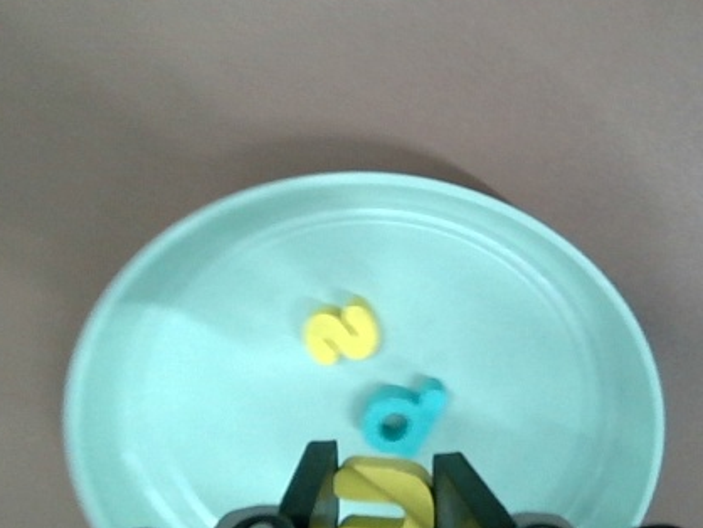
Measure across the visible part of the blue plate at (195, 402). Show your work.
Actual span ≈ 18.3 cm
Edge pixels: (70, 363), (651, 359)
Span in the image = √((651 - 70)² + (363 - 359)²) = 581 px
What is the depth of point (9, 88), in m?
0.204
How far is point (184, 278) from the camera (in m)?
0.209
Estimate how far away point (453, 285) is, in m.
0.221
